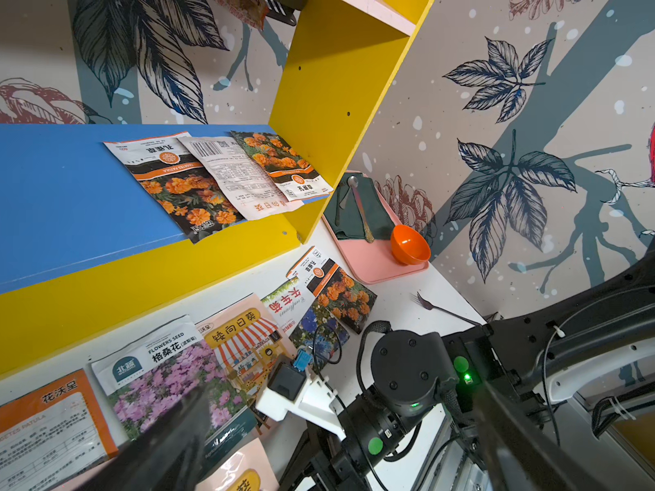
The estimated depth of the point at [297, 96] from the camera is 502 mm.
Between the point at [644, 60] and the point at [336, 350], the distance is 743 mm.
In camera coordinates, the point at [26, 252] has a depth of 248 mm.
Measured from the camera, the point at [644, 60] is 465 mm away.
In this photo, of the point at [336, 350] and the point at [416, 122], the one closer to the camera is the point at [336, 350].
